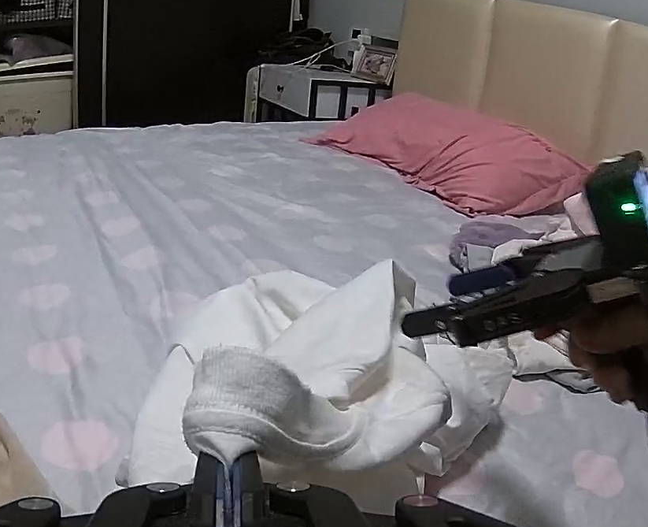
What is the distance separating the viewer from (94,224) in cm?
93.6

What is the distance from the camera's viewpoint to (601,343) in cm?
31.2

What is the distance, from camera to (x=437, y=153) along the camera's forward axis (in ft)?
4.633

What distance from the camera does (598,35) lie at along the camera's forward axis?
136.0 cm

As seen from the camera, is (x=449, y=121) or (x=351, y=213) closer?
(x=351, y=213)

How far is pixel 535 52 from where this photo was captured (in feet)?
5.068

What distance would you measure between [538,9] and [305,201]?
97.2cm

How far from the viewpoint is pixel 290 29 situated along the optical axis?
2646 mm

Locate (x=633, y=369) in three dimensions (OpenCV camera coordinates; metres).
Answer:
(0.190, 0.058, 0.317)

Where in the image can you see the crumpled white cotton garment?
[339, 378]

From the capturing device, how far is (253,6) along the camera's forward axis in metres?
2.509

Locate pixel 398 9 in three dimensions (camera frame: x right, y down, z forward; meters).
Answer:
(0.322, -1.007, 2.169)

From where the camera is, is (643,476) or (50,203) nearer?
(643,476)

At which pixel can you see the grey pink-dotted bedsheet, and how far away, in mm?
(40, 205), 993 mm

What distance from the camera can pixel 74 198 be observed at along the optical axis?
1.037m

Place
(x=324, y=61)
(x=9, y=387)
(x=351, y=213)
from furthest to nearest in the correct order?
(x=324, y=61) → (x=351, y=213) → (x=9, y=387)

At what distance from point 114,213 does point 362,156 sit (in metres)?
0.793

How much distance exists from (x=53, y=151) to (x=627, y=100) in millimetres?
1451

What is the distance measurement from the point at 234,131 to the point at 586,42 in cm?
104.5
